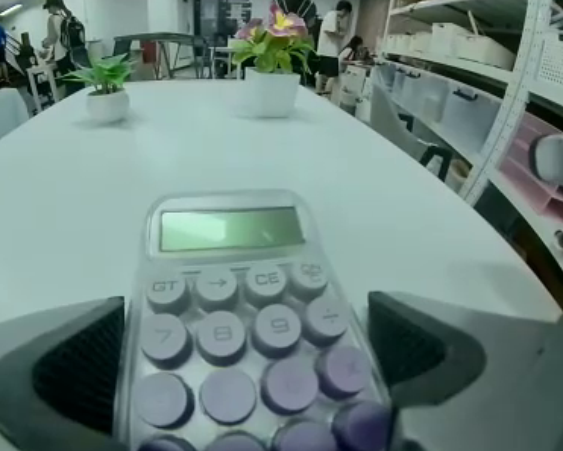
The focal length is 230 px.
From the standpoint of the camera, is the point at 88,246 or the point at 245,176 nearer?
the point at 88,246

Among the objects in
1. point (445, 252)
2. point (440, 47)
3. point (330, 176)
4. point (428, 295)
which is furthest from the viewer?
point (440, 47)

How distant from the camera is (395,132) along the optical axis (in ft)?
3.075

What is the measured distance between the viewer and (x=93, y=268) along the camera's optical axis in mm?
112

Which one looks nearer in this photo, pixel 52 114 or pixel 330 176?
pixel 330 176

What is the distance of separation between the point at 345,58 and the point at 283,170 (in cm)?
410.1

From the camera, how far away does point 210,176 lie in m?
0.191

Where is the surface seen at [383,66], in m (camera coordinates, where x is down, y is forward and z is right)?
(-1.517, 1.871, 1.065)

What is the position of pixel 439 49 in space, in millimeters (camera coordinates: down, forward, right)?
(-1140, 1164, 1149)

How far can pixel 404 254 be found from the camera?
159 millimetres

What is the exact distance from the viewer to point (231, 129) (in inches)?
10.84

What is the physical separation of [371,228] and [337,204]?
33 millimetres

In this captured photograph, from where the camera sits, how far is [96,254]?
11.8cm

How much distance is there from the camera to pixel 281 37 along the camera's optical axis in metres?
0.225

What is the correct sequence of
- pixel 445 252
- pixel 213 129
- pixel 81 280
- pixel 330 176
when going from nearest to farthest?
pixel 81 280 → pixel 445 252 → pixel 330 176 → pixel 213 129

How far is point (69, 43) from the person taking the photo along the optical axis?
1.459 meters

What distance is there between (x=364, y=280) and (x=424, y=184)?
16.5cm

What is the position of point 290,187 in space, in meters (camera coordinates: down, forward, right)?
(-0.032, 0.195, 0.008)

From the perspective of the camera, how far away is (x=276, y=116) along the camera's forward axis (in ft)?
1.052

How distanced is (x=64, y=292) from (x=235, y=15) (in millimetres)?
6385

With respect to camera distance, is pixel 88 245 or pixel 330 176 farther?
pixel 330 176

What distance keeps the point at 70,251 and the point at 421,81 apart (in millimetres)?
1824

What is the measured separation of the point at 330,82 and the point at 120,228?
156.47 inches
